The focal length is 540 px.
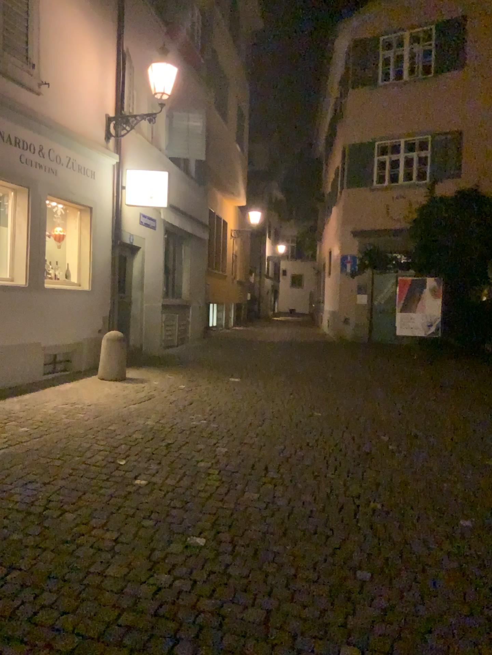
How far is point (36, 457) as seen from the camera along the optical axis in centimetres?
423

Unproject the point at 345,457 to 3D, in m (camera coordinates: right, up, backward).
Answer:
(0.91, -1.24, -4.87)

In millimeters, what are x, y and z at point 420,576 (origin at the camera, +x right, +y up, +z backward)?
(958, -1397, -2951)

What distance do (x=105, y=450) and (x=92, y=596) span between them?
6.76ft

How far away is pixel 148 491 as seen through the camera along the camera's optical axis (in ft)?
12.5

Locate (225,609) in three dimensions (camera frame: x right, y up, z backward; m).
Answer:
(-0.09, -1.35, -2.51)

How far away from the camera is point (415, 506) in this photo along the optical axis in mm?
3904

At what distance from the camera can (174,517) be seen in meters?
3.44

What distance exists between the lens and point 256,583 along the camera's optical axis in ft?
9.00

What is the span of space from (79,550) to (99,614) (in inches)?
23.2

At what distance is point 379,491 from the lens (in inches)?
163

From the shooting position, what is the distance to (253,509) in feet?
12.0

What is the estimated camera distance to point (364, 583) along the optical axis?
282 centimetres

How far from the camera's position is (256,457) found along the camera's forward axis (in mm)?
4676
